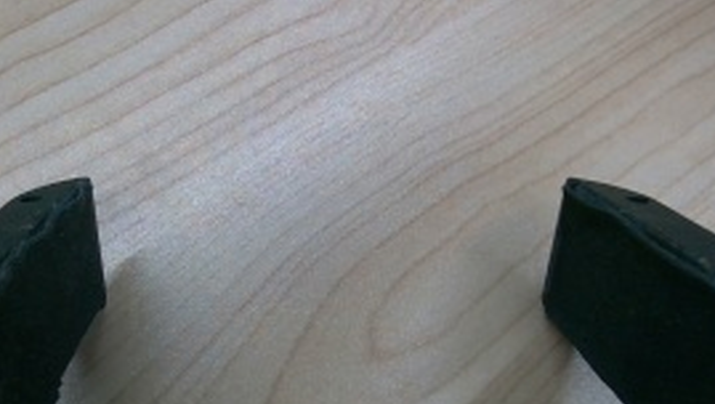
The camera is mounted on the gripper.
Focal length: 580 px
(1) What's the depth of point 213,312 in this frame?
Solution: ~97 mm
(2) Kindly provide the distance between point 213,312 and point 466,320.
Solution: ~44 mm
(3) Work out how far point 503,136 is from the camera's viewpoint.
Solution: ~122 mm
(4) What depth would a depth sensor at the camera report for point 466,320?
Solution: ~103 mm
(5) From the camera, how far is point 408,219?
Solution: ~110 mm
(6) Give the depth of point 9,99 relative to the camera.
Solution: ~111 mm
